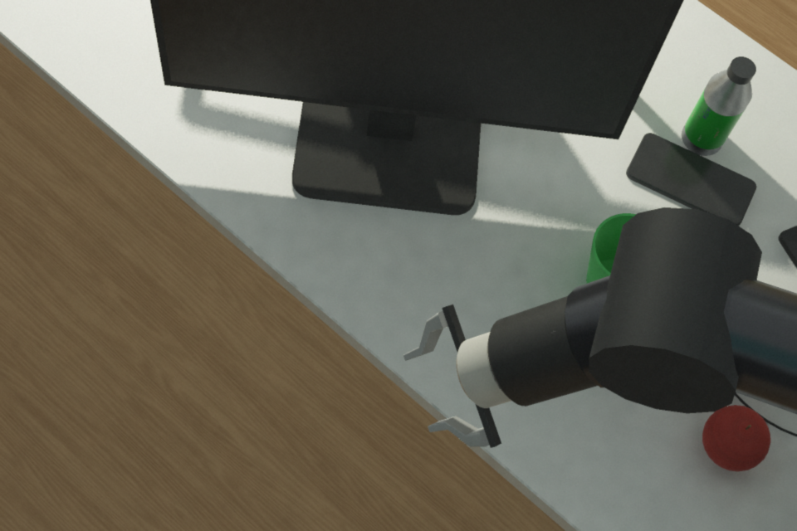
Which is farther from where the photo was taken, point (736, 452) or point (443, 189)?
point (443, 189)

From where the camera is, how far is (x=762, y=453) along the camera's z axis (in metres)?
1.243

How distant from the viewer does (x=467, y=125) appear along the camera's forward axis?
1442mm

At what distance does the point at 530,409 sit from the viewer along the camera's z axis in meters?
1.299

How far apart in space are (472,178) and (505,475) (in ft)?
1.170

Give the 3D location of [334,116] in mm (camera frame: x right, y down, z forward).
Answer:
(-78, -181, 1432)

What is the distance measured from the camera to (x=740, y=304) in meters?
0.821

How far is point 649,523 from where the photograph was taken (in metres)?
1.254

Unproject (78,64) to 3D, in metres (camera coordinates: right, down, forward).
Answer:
(-0.393, -0.247, 1.447)

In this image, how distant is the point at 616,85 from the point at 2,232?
1314mm

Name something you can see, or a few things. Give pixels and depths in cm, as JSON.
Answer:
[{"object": "phone", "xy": [691, 178], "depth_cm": 143.6}]

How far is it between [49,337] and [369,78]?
3.374 feet

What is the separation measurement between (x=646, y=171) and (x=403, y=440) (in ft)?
2.615

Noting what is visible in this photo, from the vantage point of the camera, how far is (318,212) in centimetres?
138.4

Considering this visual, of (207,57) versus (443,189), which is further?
(443,189)

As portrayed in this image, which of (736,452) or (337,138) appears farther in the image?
(337,138)

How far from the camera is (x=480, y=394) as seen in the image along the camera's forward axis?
3.087 feet

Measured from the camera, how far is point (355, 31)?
1226 mm
